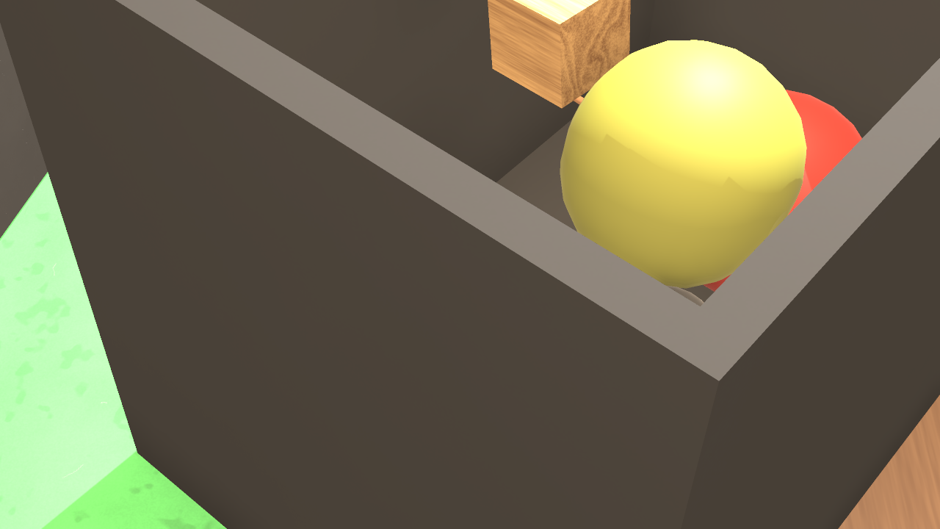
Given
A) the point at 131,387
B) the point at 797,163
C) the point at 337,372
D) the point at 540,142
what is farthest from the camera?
the point at 540,142

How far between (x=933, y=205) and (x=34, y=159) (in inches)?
30.31

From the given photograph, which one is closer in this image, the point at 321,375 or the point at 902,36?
the point at 321,375

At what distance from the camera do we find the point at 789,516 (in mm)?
339

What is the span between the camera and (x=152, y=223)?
326 mm

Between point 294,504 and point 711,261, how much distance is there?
0.140 metres

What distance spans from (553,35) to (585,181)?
0.144 feet

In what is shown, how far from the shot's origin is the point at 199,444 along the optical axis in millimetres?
404

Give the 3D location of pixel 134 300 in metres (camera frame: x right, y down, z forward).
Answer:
(-0.094, 0.010, 0.368)

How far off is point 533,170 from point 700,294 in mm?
91

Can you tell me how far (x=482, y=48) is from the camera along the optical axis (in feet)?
1.571

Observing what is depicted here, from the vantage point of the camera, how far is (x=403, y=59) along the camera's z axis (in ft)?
1.450

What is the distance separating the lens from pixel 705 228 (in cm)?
37.4

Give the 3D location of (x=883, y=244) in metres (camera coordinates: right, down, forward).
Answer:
(0.080, -0.004, 0.254)

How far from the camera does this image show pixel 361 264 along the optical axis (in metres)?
0.264

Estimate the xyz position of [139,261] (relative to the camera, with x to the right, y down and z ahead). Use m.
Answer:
(-0.087, -0.001, 0.347)

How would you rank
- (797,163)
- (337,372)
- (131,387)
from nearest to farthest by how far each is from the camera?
(337,372), (797,163), (131,387)

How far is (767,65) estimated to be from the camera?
0.552m

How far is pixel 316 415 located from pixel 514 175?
0.779 ft

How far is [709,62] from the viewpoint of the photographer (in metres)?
0.380

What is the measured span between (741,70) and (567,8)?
54 millimetres

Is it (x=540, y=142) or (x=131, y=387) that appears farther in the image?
(x=540, y=142)
